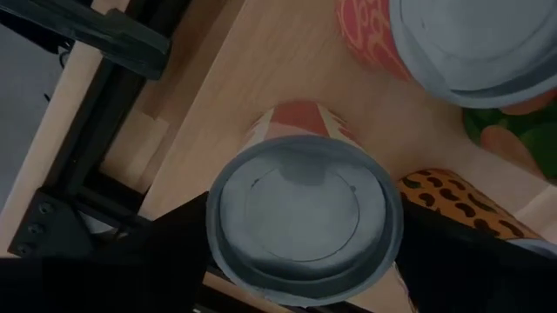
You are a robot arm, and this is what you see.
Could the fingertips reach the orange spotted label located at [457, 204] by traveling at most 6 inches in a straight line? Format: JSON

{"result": true}

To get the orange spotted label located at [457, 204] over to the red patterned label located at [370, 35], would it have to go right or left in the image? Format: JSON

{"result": "left"}

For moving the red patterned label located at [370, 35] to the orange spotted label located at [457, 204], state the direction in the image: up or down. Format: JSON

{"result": "down"}

